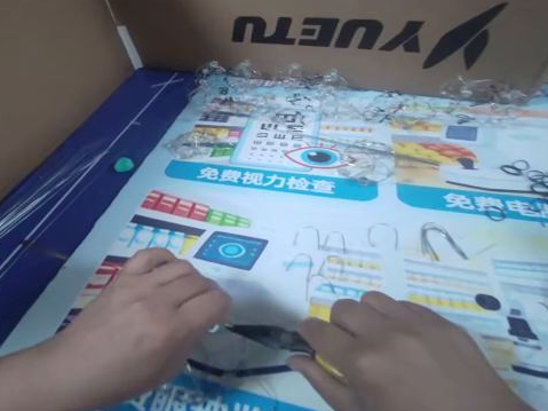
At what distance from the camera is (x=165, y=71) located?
647mm

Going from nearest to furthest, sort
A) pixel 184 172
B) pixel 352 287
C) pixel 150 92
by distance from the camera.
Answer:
pixel 352 287 < pixel 184 172 < pixel 150 92

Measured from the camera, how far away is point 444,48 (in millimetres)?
477

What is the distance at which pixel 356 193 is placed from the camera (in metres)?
0.42

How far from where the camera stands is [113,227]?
0.39 meters

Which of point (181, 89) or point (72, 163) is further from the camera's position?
point (181, 89)

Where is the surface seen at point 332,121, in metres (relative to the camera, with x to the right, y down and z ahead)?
(0.083, -0.159, 0.511)

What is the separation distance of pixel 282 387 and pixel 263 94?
0.46 m

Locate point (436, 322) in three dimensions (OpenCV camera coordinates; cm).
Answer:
(8.6, 8.1, 24.0)

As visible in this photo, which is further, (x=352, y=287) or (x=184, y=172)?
(x=184, y=172)

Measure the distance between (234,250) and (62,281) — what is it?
16.6 cm

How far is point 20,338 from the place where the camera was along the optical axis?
0.30 meters

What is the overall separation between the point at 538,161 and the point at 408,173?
0.15 meters

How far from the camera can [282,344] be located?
27.5 centimetres

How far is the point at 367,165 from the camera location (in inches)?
17.56

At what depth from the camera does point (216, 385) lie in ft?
0.97

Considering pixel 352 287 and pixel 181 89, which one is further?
pixel 181 89

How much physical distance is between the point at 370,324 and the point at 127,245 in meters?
0.24

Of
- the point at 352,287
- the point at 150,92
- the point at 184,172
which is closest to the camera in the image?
the point at 352,287

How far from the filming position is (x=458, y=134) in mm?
494

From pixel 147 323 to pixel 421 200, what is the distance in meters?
0.31

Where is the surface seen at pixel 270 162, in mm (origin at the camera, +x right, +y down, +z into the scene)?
(-5, -72, 454)

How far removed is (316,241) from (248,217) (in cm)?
7.4
